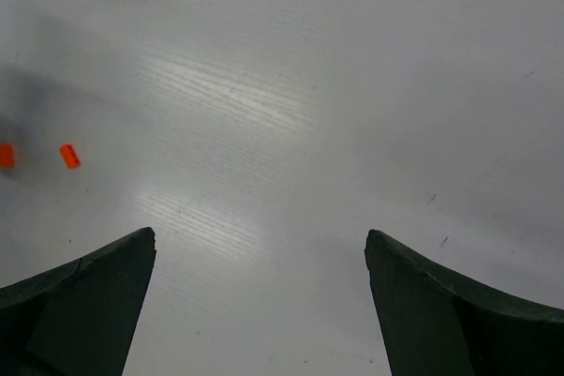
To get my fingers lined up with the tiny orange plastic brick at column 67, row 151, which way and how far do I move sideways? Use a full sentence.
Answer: I need to move sideways to line up with the tiny orange plastic brick at column 67, row 151, and the move is 20.4 centimeters to the left.
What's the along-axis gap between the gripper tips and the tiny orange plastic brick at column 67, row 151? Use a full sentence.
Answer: The tiny orange plastic brick at column 67, row 151 lies ahead of the gripper tips, along the gripper axis, by 18.8 centimeters.
